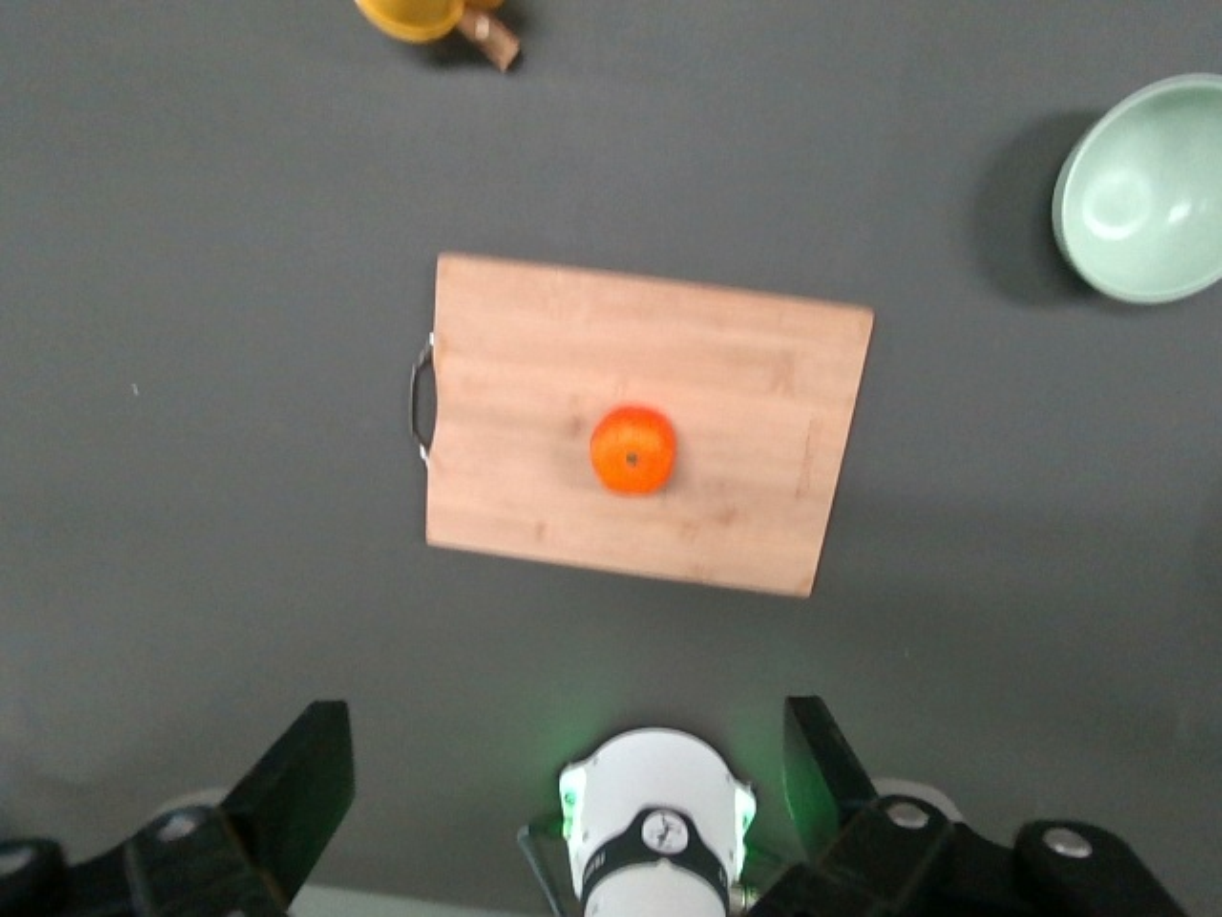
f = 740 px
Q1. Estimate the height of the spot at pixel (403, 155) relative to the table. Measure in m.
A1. Its height is 0.000 m.

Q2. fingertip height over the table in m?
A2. The tips are 0.440 m up.

